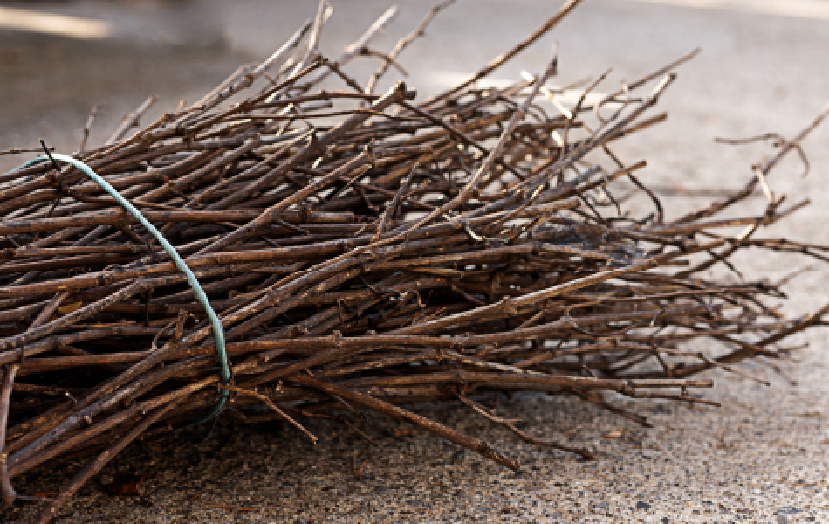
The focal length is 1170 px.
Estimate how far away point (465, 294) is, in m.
0.819
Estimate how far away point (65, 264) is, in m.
0.733
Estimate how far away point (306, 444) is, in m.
0.857
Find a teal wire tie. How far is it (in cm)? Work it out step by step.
Pixel: (177, 262)
Edge pixels: (58, 154), (229, 381)
Apparent span = sqrt((229 - 58)^2 + (381 - 154)^2) = 284 px
True span: about 17.0 cm
Distance = focal length * true span / apparent span = 1170 * 17.0 / 284 = 70.0 cm
